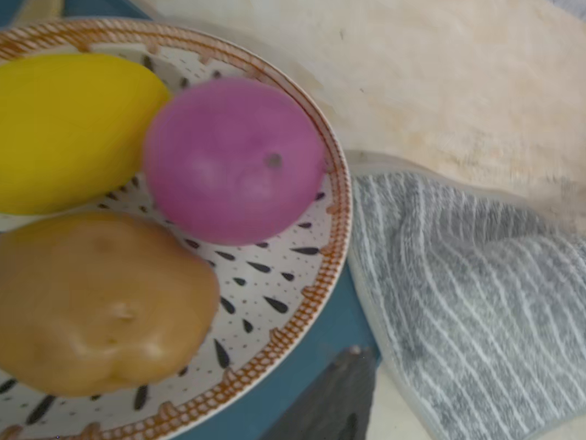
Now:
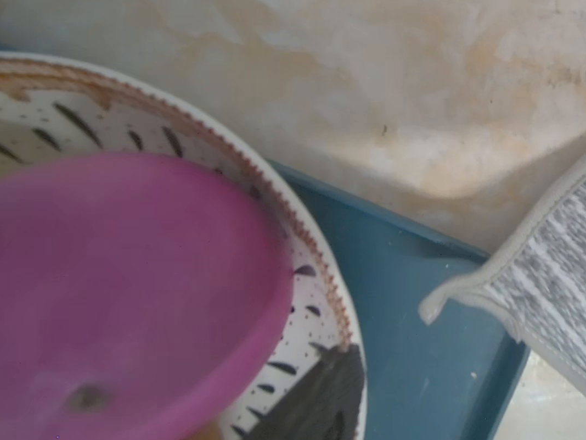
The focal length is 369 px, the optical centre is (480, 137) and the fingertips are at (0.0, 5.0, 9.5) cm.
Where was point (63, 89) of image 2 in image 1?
[235, 66]
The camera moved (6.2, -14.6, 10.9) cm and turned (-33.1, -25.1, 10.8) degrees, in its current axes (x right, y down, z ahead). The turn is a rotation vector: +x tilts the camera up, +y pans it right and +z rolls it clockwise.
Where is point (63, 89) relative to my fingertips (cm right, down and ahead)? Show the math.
Match in image 1: (235, 66)
Lens distortion: small
Without the rotation = (235, 66) rotated by (33.1, 25.1, -10.8) degrees = (363, -129)
Shift in x = 363 - 63 = 300 px
Pixels from centre = 363 - 480 = -117 px
Depth = (focal length * move right - pixels from centre * move ahead) / shift = (369 * 6.2 - (-117) * 10.9) / 300 = (2287.8 - (-1275.3)) / 300 = 3563.1 / 300 = 11.9 cm
Right of the camera = (x - centre x) * depth / focal length = (63 - 480) * 11.9 / 369 = -13.4 cm
Down from the camera = (y - centre y) * depth / focal length = (89 - 137) * 11.9 / 369 = -1.5 cm
From the fingertips = (right, down, depth) - fingertips = (-13.4, -1.5, 11.9) - (0.0, 5.0, 9.5) = (-13.4, -6.5, 2.4) cm
Between the fingers? no
